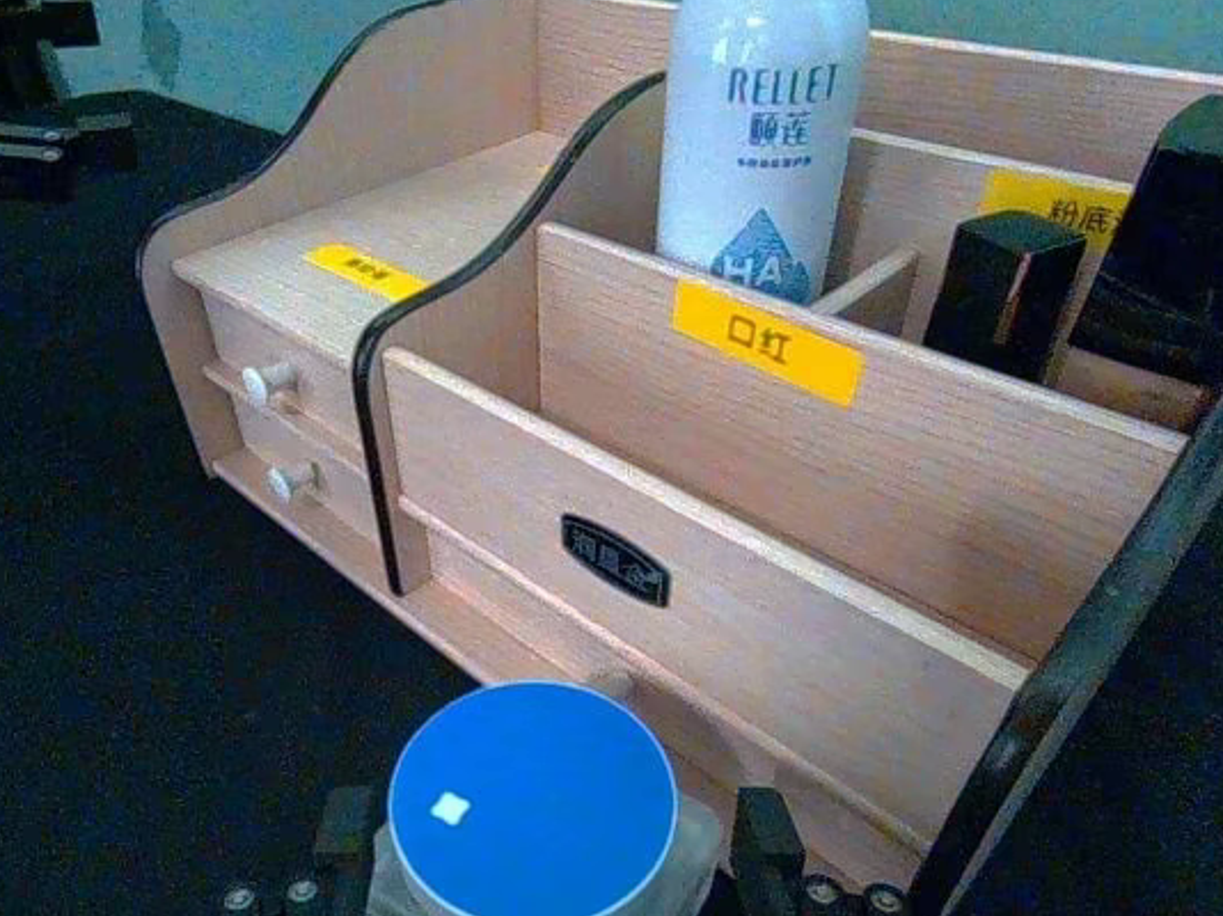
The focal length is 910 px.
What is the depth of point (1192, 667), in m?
0.251
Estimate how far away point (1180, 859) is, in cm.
20.8
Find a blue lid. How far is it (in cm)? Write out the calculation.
Position in the image: (534, 804)
Edge pixels: (390, 806), (676, 806)
Apparent size = 676 - 390 = 286 px
Real size ~ 5.3 cm
Depth = focal length * real size / apparent size = 910 * 5.3 / 286 = 16.9 cm
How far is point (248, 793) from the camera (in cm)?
23.4
